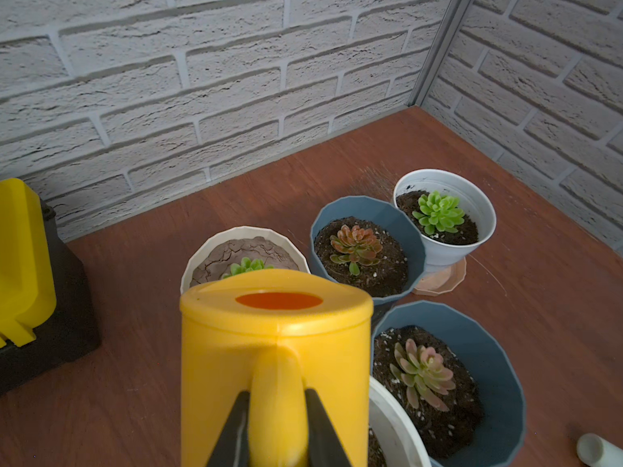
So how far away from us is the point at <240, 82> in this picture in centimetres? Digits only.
44.7
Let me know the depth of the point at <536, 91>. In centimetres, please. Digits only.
59.6
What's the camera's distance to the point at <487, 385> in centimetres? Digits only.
29.2
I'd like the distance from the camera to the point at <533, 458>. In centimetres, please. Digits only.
34.9
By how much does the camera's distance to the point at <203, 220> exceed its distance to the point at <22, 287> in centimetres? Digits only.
25.0
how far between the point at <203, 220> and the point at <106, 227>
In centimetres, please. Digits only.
16.4
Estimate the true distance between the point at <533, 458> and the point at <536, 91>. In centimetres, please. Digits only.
58.9
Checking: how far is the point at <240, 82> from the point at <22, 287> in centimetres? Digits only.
38.9
